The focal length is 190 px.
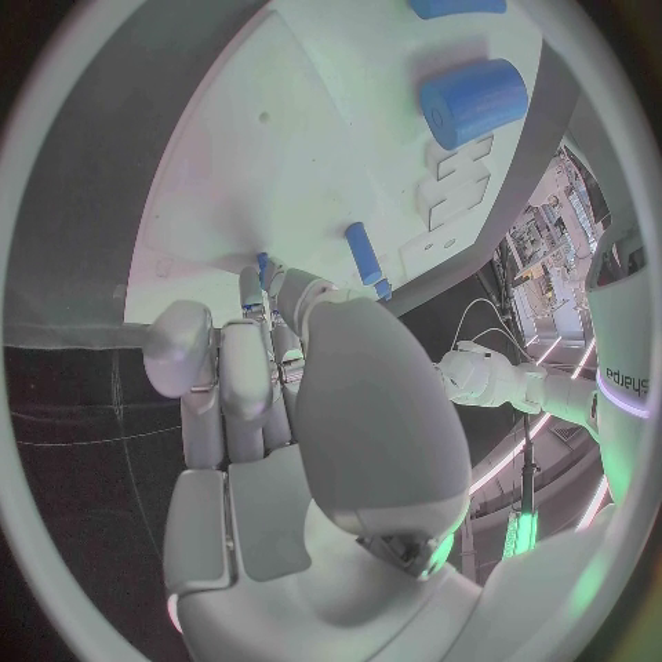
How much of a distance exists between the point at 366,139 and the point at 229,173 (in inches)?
3.08

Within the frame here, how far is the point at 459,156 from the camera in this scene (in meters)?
0.093

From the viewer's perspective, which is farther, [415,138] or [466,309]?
[466,309]

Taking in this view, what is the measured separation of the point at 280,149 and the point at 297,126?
0.013 metres

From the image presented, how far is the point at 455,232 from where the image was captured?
0.720 feet

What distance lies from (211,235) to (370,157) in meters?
0.111

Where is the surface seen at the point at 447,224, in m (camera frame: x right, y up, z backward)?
(0.155, 0.108, -0.190)

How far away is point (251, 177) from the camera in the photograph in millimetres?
86

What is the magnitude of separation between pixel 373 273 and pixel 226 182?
0.350ft

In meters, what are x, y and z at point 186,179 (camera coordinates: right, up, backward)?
(-0.070, 0.062, -0.069)

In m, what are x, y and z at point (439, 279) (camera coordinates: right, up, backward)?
(0.328, 0.118, -0.466)

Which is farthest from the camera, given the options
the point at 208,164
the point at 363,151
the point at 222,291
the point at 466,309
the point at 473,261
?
the point at 466,309

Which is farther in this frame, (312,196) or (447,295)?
(447,295)

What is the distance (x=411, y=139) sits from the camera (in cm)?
9.0

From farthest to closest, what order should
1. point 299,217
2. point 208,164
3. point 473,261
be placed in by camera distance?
point 473,261, point 299,217, point 208,164

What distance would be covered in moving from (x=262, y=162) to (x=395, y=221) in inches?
5.26

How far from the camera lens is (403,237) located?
0.197 meters

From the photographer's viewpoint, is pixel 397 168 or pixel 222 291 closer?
pixel 397 168

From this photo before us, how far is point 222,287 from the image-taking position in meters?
0.168

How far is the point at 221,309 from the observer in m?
0.200

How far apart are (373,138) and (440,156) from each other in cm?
5.5

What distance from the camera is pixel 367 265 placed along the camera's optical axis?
0.437 feet

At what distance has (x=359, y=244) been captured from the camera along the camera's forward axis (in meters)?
0.138
